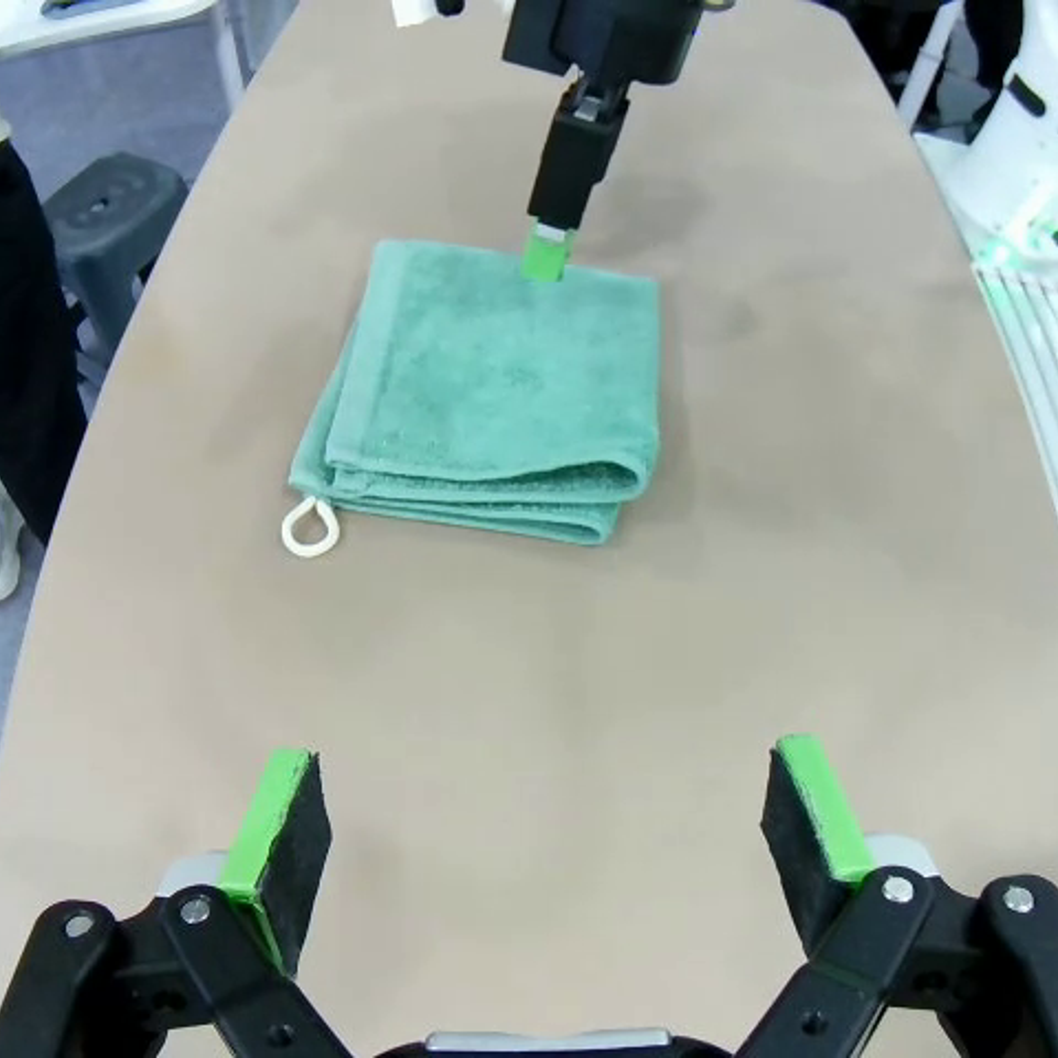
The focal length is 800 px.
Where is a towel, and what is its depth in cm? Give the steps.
Pixel: (483, 397)
Edge pixels: (339, 360), (656, 399)
Size in the image = sqrt((656 - 339)^2 + (399 - 360)^2) = 319 px
Real size ≈ 17.6 cm
Depth = focal length * real size / size in the image = 800 * 17.6 / 319 = 44.1 cm
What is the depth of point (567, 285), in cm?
46.3
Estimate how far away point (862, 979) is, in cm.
7.7
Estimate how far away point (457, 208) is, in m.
0.516
